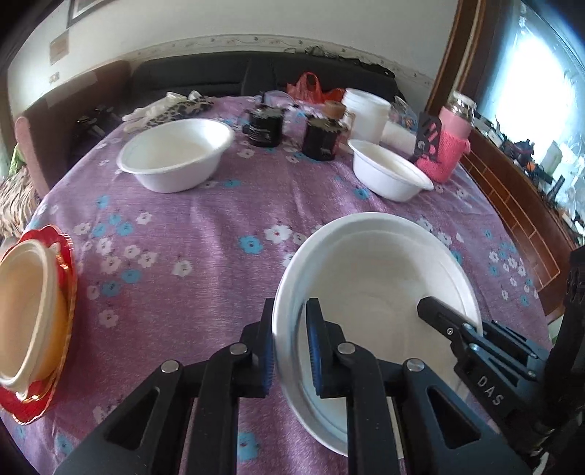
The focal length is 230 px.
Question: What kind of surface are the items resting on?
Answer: A table with a flowered purple cloth

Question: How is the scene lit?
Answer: It is lit by bright daylight, with a window visible at the upper right.

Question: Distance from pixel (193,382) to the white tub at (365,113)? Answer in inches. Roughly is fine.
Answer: 15 inches

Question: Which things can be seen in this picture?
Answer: White and cream bowls, a red gold-rimmed plate, dark-lidded jars, a pink bottle-like container, a white tub, a dark sofa and black gripper fingers are in view.

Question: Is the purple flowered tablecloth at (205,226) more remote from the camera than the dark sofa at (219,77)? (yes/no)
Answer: No

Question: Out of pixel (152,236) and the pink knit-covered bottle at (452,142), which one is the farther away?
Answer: The pink knit-covered bottle at (452,142)

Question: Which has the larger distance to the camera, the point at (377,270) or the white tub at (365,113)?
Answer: The white tub

